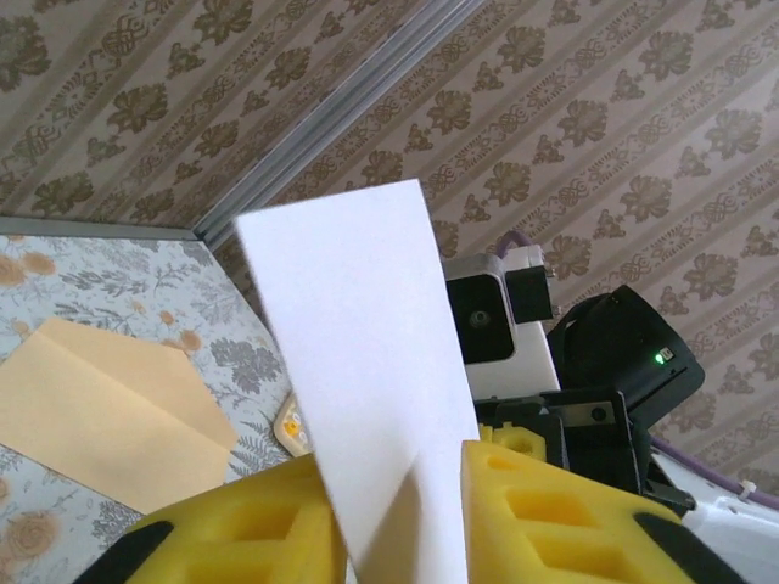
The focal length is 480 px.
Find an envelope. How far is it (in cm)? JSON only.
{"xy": [104, 415], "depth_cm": 41.8}
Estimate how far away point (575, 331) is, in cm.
27.0
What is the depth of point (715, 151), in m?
0.651
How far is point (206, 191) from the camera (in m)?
0.732
